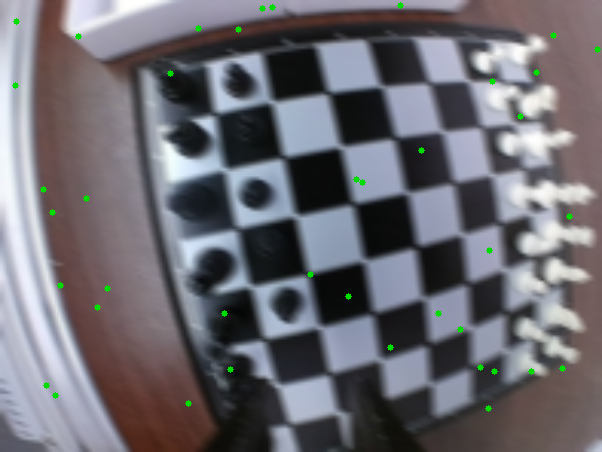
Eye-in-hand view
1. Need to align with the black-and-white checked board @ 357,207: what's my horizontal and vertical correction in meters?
Right 0.026 metres, up 0.026 metres
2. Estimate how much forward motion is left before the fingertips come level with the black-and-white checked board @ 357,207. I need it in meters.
About 0.097 metres
